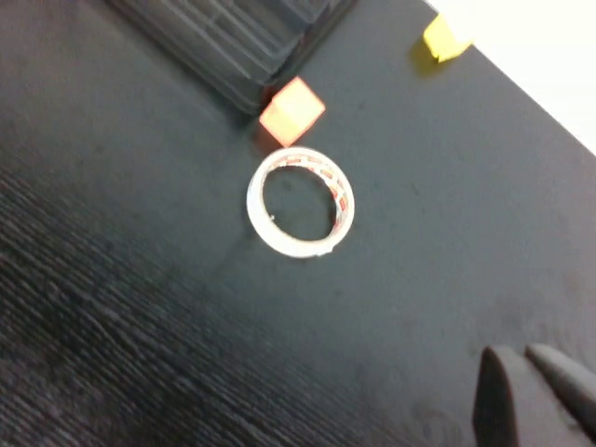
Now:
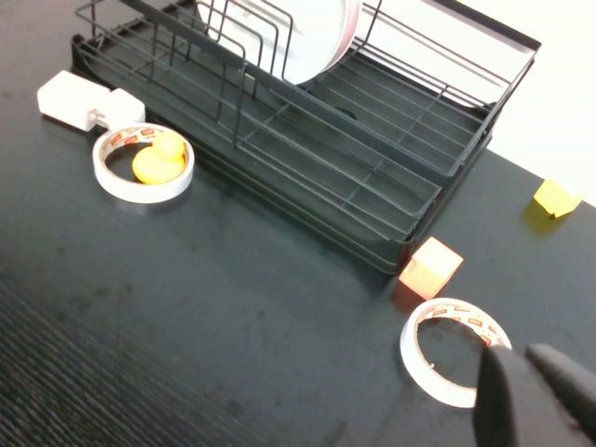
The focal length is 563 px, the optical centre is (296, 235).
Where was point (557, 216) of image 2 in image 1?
[441, 60]
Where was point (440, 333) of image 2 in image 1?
[291, 182]
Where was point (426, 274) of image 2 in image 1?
[285, 121]
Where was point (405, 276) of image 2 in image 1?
[265, 118]
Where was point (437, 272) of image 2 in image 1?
[295, 120]
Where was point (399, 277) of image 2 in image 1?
[260, 119]
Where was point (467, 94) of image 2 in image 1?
out of view
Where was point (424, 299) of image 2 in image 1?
[281, 145]
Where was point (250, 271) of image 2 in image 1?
[88, 97]
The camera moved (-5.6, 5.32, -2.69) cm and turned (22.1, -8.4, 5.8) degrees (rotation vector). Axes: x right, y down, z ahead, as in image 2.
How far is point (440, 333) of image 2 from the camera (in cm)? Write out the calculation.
In image 1: (291, 182)
Lens distortion: small
Without the rotation = (291, 182) rotated by (-22.1, 8.4, -5.8) degrees = (382, 401)
Shift in y = 401 - 333 = 68 px
Pixels from centre = 401 - 235 = 166 px
Depth = (focal length * move down - pixels from centre * move ahead) / shift = (563 * 5.32 - 166 * (-2.69)) / 68 = (2995.16 - (-446.54)) / 68 = 3441.7 / 68 = 50.6 cm
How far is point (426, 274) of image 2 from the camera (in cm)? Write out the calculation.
In image 1: (285, 121)
Lens distortion: small
Without the rotation = (285, 121) rotated by (-22.1, 8.4, -5.8) degrees = (368, 338)
Shift in y = 338 - 274 = 64 px
Pixels from centre = 338 - 235 = 103 px
Depth = (focal length * move down - pixels from centre * move ahead) / shift = (563 * 5.32 - 103 * (-2.69)) / 64 = (2995.16 - (-277.07)) / 64 = 3272.23 / 64 = 51.1 cm
